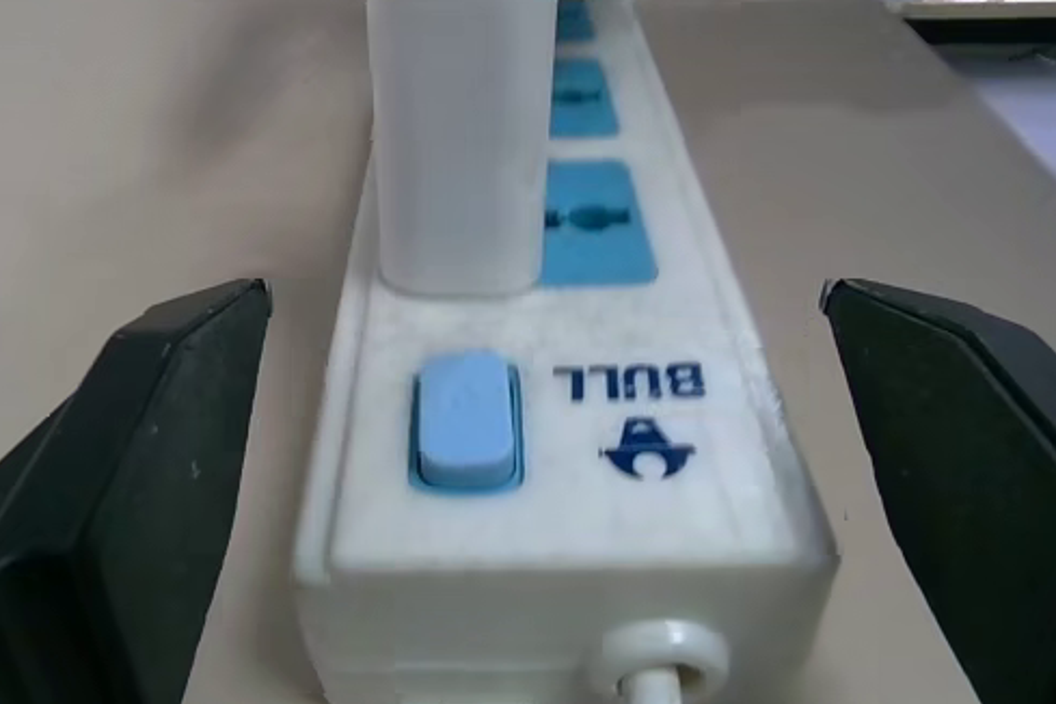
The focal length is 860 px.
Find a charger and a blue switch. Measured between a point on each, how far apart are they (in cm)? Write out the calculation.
Charger: pixel (461, 91), depth ≈ 11.0 cm
Blue switch: pixel (467, 424), depth ≈ 10.6 cm
Gap across the image ≈ 4.2 cm
Depth gap = 11.0 − 10.6 = 0.4 cm
Straight-line distance = √(gap across the image² + depth gap²) = √(4.2² + 0.4²) = 4.2 cm
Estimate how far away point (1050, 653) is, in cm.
6.5
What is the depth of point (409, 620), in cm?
10.1
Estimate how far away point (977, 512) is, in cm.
7.3
